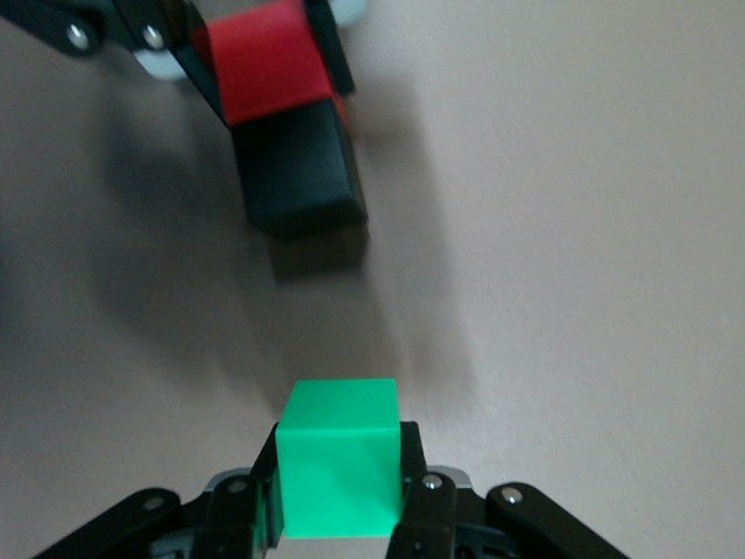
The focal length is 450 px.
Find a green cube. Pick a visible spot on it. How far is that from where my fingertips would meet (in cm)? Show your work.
Where the fingertips would meet: at (345, 445), depth ≈ 16.4 cm
Green cube: at (340, 427), depth ≈ 11.8 cm
Forward = object depth - fingertip depth = 11.8 - 16.4 = -4.6 cm
Right of the fingertips ≈ 0.2 cm
Down from the fingertips ≈ -2.1 cm
Straight-line distance = √(forward² + right² + down²) = √((-4.6)² + 0.2² + (-2.1)²) = 5.1 cm
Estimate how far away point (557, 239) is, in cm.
17.8
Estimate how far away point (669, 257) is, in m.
0.18
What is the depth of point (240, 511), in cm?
10.2
